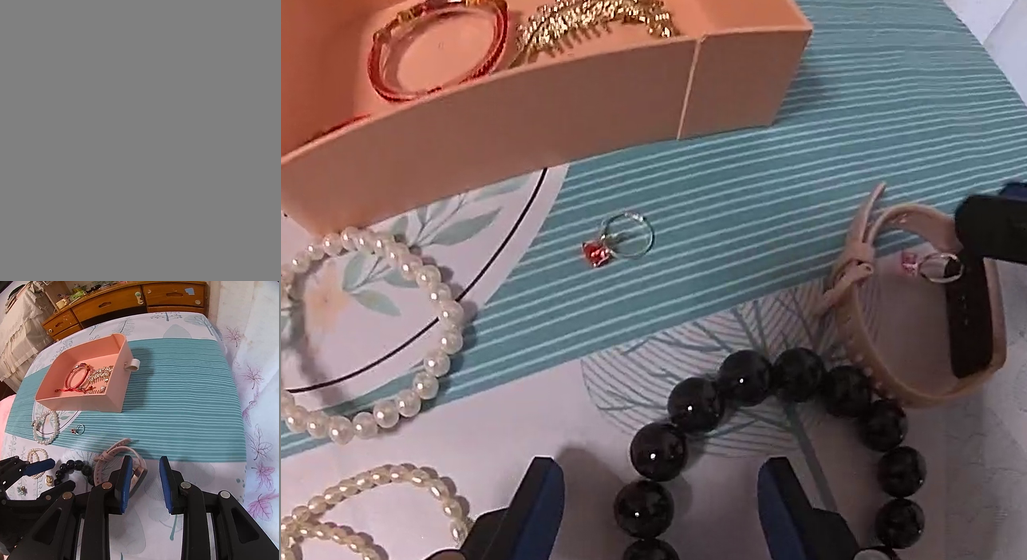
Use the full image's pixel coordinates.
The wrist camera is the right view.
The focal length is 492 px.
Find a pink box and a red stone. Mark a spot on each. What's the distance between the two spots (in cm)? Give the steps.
Pink box: at (740, 72), depth ≈ 13.3 cm
Red stone: at (624, 237), depth ≈ 14.9 cm
Offset across the image ≈ 6.0 cm
Depth offset = 14.9 - 13.3 = 1.6 cm
Straight-line distance = √(offset across the image² + depth offset²) = √(6.0² + 1.6²) = 6.2 cm
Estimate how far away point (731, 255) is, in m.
0.151
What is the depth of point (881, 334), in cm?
14.9
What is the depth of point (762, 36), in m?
0.118
